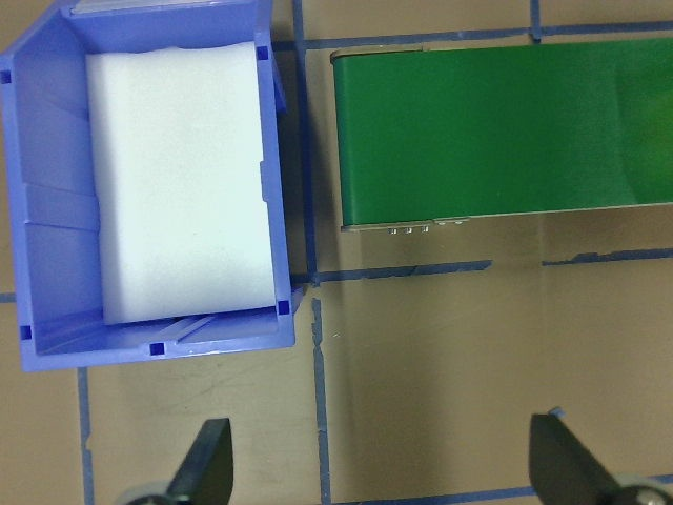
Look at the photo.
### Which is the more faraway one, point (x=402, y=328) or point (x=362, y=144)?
Point (x=402, y=328).

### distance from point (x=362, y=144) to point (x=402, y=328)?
0.191 metres.

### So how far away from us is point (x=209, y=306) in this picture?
0.456 metres.

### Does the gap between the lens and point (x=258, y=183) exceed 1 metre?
No.

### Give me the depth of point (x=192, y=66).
0.457 metres.

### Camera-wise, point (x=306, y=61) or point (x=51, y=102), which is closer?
Point (x=51, y=102).

